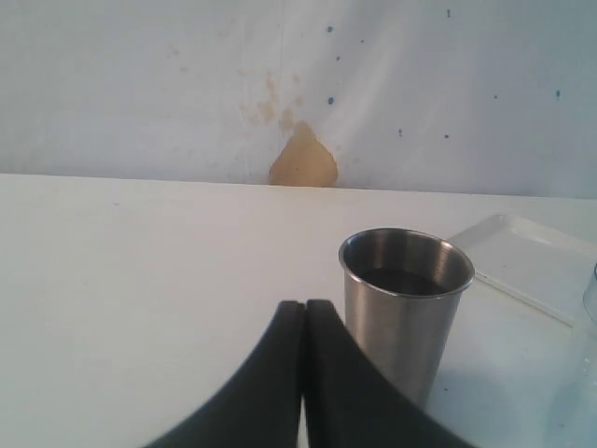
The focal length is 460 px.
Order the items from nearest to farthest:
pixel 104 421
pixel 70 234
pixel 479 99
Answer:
pixel 104 421
pixel 70 234
pixel 479 99

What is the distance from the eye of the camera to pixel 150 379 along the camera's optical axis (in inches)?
14.03

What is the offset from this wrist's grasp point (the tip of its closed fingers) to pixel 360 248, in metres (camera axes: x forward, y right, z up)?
(0.210, 0.044, -0.001)

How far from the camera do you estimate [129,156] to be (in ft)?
2.349

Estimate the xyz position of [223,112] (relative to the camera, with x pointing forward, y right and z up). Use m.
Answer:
(0.686, -0.110, 0.136)

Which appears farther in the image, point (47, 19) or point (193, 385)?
point (47, 19)

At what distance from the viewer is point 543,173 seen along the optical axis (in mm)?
737

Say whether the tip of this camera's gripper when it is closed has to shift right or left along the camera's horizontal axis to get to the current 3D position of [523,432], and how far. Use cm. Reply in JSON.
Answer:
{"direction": "right", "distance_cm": 15.9}

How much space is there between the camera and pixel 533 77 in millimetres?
670

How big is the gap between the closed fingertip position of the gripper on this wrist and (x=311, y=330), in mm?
23

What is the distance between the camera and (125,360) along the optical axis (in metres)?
0.374

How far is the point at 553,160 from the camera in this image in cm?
72.7

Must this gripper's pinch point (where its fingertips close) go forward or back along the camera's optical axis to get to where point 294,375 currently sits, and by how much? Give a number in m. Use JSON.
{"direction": "back", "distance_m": 0.038}

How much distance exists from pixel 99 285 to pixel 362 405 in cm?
44.9

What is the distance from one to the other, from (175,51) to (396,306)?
516 millimetres

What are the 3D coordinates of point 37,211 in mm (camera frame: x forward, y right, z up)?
(609, -340, -10)

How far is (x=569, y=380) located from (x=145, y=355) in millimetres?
346

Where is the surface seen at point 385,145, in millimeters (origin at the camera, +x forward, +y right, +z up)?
(713, 137, 91)

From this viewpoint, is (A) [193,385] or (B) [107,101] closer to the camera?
(A) [193,385]

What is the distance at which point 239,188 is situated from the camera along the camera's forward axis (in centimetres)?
72.1

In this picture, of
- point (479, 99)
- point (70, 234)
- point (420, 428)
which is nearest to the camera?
point (420, 428)

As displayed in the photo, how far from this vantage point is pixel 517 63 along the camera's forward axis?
2.171 feet

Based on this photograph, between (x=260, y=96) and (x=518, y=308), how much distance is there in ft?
1.430

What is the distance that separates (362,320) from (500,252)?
0.344 m

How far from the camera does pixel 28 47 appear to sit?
0.643m

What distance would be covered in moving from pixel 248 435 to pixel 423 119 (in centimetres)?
68.3

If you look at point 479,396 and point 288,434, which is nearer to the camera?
point 288,434
